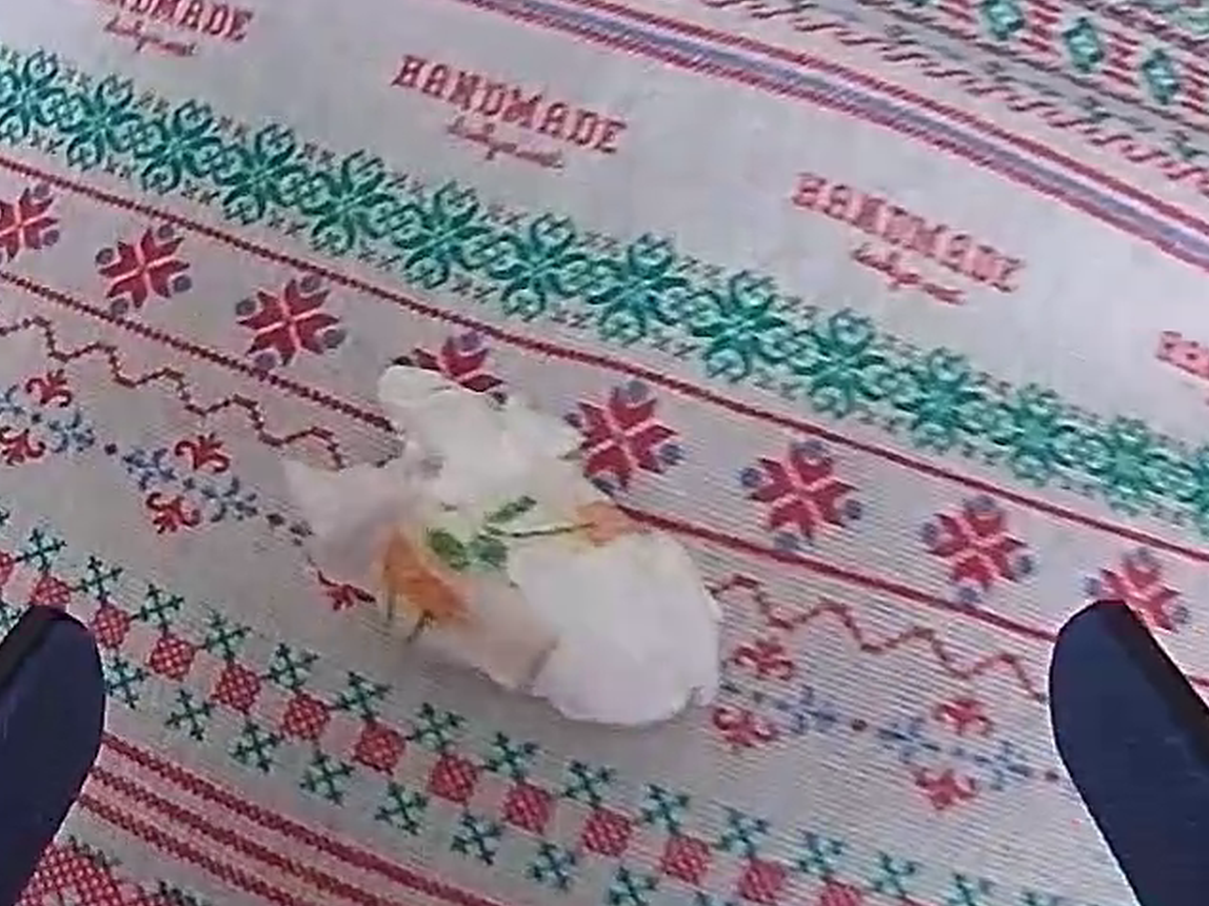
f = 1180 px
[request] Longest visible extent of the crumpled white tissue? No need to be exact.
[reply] around 52 millimetres
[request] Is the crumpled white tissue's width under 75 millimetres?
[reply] yes
